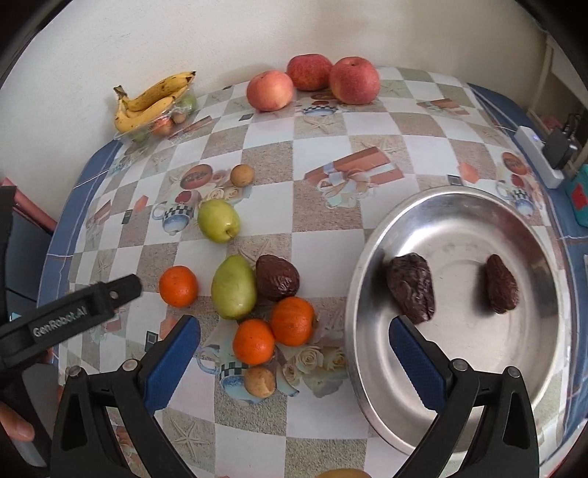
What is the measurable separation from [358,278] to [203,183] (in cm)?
21.5

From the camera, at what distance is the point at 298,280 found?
6.65 inches

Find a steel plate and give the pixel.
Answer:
(490, 343)

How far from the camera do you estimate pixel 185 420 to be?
153mm

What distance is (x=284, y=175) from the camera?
231mm

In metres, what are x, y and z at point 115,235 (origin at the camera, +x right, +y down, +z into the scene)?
(-0.268, -0.027, 0.265)

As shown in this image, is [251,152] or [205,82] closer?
[251,152]

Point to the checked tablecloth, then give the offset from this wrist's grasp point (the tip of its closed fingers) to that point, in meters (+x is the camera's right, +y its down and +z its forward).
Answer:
(323, 154), offset (0.033, -0.143, 0.099)

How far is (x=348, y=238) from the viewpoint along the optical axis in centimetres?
19.4

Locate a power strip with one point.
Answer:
(538, 156)

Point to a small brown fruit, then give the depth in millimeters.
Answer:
[259,381], 143 millimeters

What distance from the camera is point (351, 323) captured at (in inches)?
5.37

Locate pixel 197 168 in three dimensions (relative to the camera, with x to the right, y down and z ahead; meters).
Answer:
(-0.127, -0.112, 0.268)

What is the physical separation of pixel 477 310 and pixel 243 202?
25.4 cm

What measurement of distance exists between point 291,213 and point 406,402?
0.644ft

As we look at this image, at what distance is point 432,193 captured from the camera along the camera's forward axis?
15.9 centimetres

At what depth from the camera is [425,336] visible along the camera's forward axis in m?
0.148

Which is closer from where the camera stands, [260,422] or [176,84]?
[260,422]

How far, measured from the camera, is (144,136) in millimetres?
352

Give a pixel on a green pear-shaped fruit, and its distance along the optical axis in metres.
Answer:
(234,287), 0.161 metres

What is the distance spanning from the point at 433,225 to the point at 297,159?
15.7 cm

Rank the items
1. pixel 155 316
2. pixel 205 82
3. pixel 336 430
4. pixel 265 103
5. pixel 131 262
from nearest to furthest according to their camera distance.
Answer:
pixel 336 430 → pixel 155 316 → pixel 131 262 → pixel 265 103 → pixel 205 82

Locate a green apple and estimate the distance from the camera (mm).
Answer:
[218,220], 188 mm
